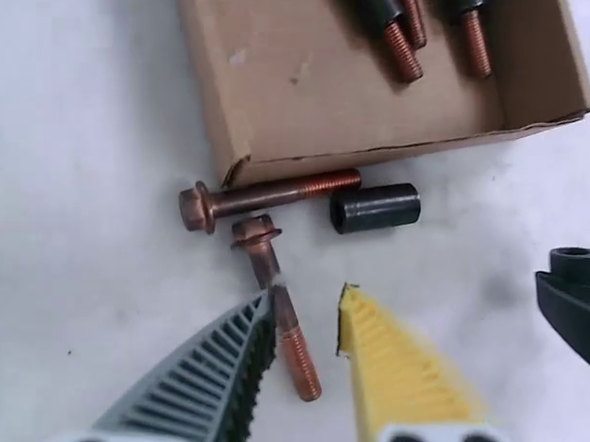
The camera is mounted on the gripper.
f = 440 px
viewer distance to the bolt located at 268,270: 7 inches.
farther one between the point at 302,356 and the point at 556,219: The point at 556,219.
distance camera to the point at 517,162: 9 inches.
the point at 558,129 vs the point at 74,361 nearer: The point at 74,361.
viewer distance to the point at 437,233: 8 inches.
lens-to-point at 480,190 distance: 9 inches.
